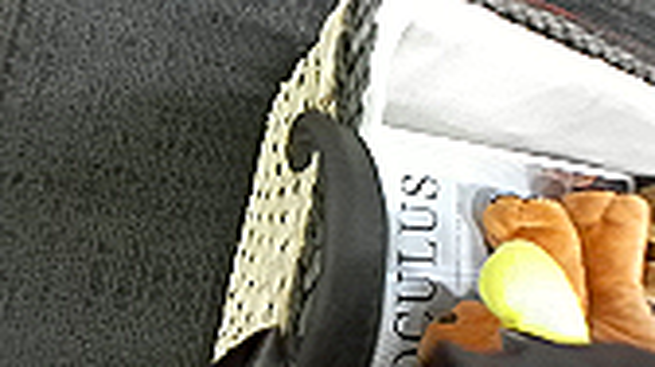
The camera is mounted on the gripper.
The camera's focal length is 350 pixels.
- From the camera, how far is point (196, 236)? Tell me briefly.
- Looks like 26.5 centimeters.
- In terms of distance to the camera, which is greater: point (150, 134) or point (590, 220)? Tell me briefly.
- Farther: point (150, 134)
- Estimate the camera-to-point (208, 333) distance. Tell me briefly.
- 26.3 centimeters, roughly.
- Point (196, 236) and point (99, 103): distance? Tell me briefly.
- Roughly 11.7 centimeters in a straight line.
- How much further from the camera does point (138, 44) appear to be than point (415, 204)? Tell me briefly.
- Point (138, 44) is farther by 4.5 centimeters.
